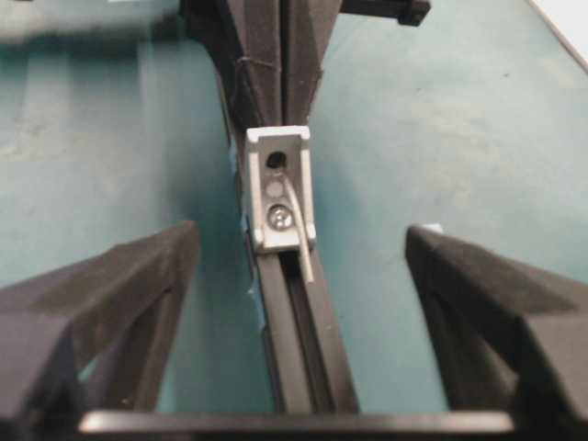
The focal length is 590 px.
Query: Along the viewing direction, how far away is the spot at pixel (98,322)?
1) 105 millimeters
2) 50 millimeters
Result: 1) 105 millimeters
Query: How far off is the spot at pixel (417,170) from the spot at pixel (324,94)?
1) 14 millimeters
2) 31 millimeters
3) 66 millimeters
Result: 3) 66 millimeters
Query: How far off is the spot at pixel (257,391) from the spot at pixel (98,322)?
1) 64 millimeters
2) 30 millimeters
3) 44 millimeters
4) 94 millimeters
Result: 4) 94 millimeters
Query: How far into the scene is the spot at pixel (27,339), counting from the camera?
1) 147 millimeters
2) 91 millimeters
3) 238 millimeters
4) 56 millimeters
Result: 2) 91 millimeters
Query: How far does the spot at pixel (324,94) lie from the point of view of this shot?
1) 298 millimeters
2) 501 millimeters
Result: 1) 298 millimeters
